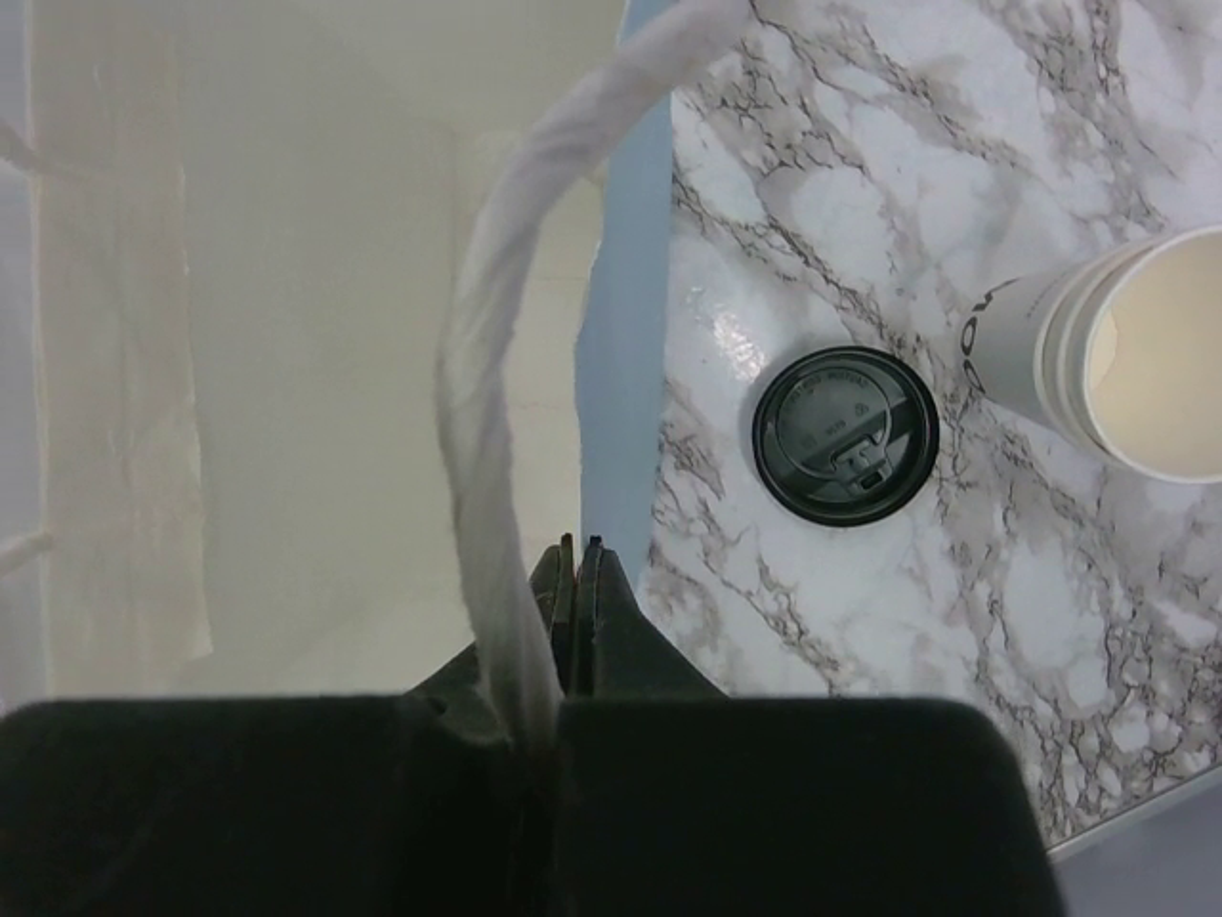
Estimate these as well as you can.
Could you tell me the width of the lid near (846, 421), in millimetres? 94mm
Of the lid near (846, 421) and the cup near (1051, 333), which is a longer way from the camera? The lid
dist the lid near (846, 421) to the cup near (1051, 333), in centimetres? 12.5cm
